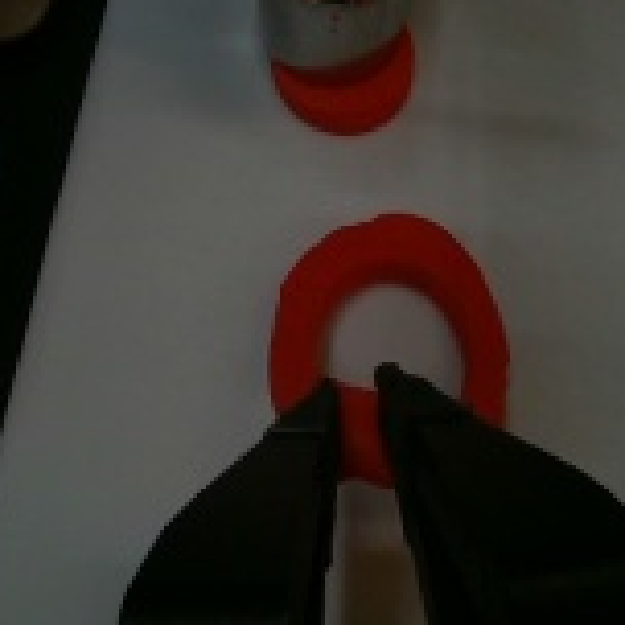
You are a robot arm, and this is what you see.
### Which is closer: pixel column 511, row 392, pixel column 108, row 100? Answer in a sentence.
In the comparison between pixel column 511, row 392 and pixel column 108, row 100, the closer to the camera is pixel column 511, row 392.

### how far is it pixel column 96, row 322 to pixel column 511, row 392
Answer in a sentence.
As the crow flies, pixel column 96, row 322 to pixel column 511, row 392 is 12.4 cm.

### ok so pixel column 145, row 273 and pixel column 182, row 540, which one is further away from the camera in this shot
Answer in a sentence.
As for pixel column 145, row 273 and pixel column 182, row 540, the farther away is pixel column 145, row 273.

